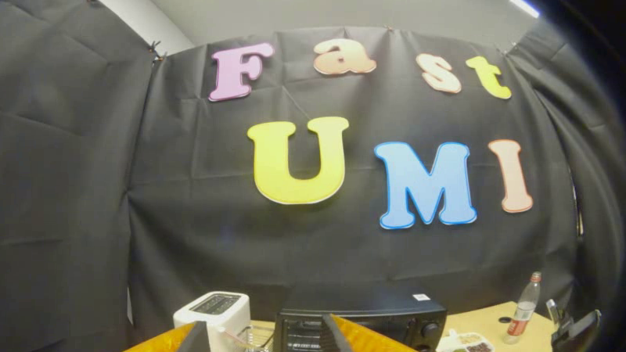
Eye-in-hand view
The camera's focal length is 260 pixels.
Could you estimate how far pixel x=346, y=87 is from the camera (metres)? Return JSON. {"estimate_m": 0.943}
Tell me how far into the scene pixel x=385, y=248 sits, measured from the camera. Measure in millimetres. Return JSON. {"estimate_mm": 733}
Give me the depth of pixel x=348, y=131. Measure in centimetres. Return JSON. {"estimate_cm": 86.9}
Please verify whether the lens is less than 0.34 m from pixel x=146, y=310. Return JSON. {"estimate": false}
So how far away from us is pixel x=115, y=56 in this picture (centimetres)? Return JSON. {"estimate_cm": 84.1}
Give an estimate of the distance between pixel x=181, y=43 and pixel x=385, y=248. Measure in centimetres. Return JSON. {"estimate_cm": 299.0}
